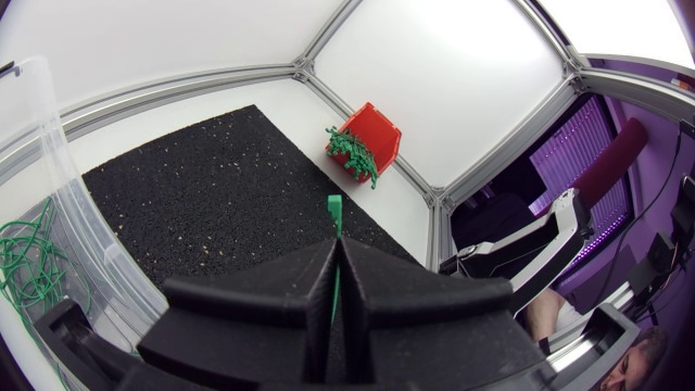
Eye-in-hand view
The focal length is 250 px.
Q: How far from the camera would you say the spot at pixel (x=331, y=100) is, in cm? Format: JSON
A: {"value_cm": 84}
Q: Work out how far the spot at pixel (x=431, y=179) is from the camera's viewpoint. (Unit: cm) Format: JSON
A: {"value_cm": 87}
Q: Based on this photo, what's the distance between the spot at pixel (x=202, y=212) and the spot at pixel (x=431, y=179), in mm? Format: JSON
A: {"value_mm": 780}
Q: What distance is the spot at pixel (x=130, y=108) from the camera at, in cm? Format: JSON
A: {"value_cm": 30}
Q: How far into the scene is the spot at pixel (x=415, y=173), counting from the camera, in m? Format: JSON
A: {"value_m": 0.86}
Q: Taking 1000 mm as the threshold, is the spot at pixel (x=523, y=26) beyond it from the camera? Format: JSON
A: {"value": false}
